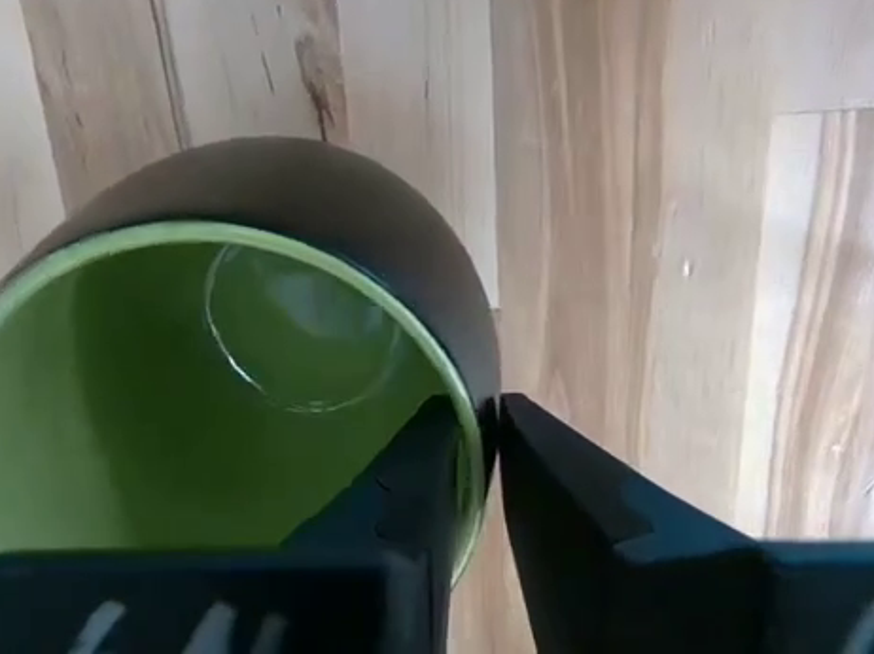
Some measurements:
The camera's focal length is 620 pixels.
### For alignment with the green mug seen at (205,352), would you move the gripper left or right?
left

### how far do I still have to push forward to be even with the green mug seen at (205,352)
Use centimeters. Digits only.
5.1

